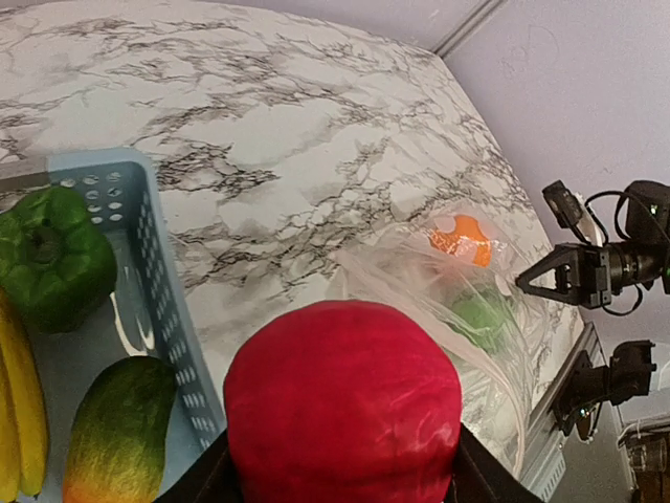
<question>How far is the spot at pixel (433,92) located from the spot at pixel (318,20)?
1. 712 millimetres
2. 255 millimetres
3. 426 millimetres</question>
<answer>2</answer>
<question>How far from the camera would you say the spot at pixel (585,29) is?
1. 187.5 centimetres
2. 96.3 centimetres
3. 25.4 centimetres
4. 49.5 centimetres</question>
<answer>4</answer>
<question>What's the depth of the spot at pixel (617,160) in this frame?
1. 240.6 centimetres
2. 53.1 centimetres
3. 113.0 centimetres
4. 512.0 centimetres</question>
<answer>2</answer>
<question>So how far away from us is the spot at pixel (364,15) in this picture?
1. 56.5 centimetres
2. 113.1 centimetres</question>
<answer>1</answer>
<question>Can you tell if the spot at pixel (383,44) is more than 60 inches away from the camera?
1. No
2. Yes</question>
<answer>1</answer>
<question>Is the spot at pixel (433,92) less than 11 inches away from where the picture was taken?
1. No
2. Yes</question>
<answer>1</answer>
